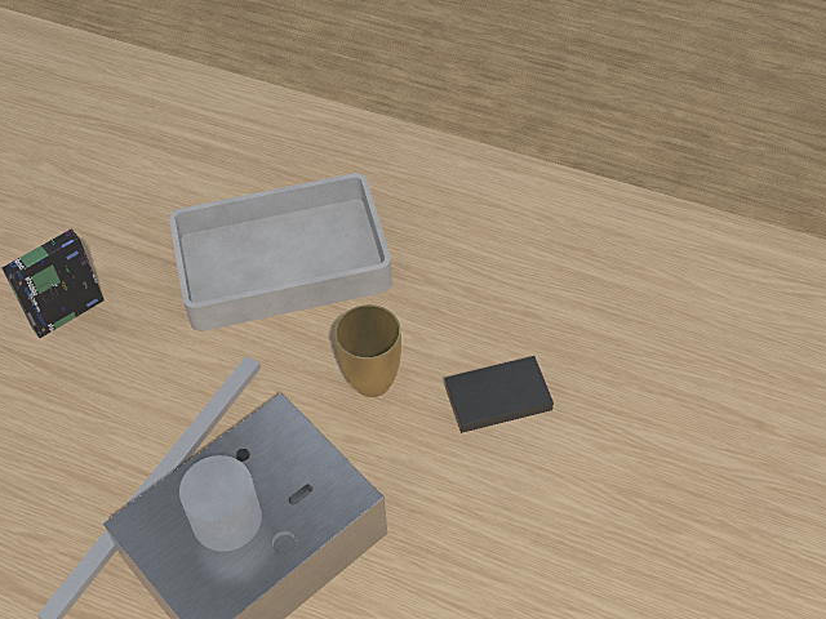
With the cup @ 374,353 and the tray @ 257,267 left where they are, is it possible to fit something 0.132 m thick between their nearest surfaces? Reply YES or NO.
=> NO.
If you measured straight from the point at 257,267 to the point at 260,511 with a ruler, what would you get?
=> 0.298 m.
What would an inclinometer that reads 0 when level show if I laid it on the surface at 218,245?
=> 0 degrees.
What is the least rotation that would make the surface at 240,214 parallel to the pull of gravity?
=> 0 degrees.
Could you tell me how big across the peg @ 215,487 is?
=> 0.053 m.
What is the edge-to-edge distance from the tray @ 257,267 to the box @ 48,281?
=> 0.075 m.
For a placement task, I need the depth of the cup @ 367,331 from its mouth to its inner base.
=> 0.069 m.
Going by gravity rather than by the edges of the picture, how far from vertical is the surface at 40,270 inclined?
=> 0 degrees.
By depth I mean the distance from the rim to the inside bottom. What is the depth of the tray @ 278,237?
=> 0.032 m.
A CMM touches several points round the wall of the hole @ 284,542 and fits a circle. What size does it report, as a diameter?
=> 0.018 m.
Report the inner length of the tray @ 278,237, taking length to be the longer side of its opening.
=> 0.181 m.
